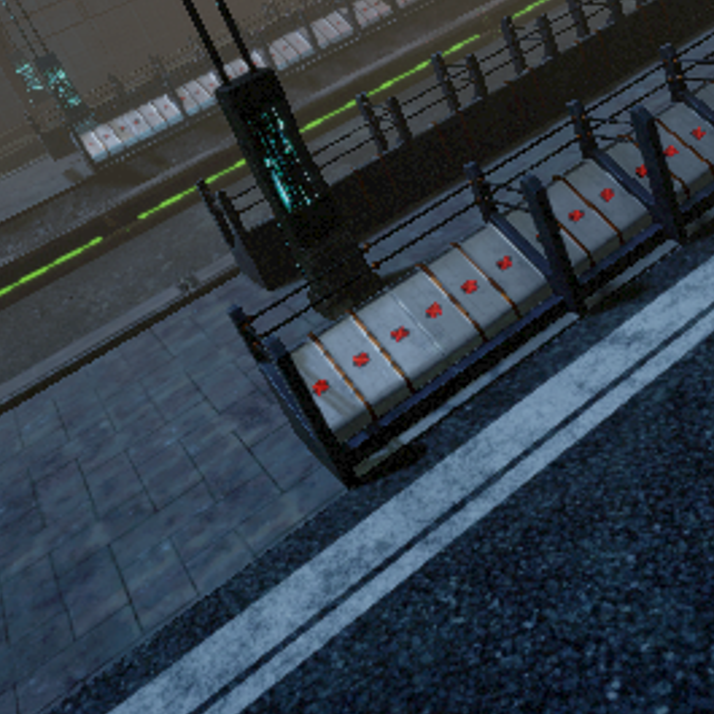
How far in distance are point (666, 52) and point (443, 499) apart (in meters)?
4.76

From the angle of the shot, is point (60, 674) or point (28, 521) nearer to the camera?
point (60, 674)

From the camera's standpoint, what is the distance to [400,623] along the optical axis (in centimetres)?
524

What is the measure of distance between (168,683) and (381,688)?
1.50 m

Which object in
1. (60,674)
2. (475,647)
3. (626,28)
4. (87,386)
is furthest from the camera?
(626,28)

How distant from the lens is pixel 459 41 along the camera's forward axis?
65.9ft

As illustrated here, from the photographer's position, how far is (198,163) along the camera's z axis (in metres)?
18.3

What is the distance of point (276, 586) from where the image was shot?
19.6 ft

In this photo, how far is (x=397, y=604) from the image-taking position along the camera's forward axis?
537 cm

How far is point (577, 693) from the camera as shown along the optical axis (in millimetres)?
4365

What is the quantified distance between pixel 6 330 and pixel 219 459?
33.8ft

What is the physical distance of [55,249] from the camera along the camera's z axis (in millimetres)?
17944

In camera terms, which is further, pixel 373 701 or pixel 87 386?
pixel 87 386

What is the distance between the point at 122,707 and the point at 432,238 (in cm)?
550

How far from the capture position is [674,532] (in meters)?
4.85

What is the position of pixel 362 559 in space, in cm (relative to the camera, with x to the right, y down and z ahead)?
(7, 127, 582)

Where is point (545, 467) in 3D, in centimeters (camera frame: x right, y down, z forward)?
(127, 71, 573)

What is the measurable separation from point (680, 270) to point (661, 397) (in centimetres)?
161

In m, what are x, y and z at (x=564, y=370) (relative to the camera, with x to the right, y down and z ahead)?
(1.60, 0.08, 6.48)

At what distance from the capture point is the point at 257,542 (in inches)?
253

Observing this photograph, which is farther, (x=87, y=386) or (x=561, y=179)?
(x=87, y=386)

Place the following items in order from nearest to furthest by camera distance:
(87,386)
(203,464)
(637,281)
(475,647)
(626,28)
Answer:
(475,647)
(637,281)
(203,464)
(87,386)
(626,28)

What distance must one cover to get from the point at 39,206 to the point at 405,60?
8.71 metres
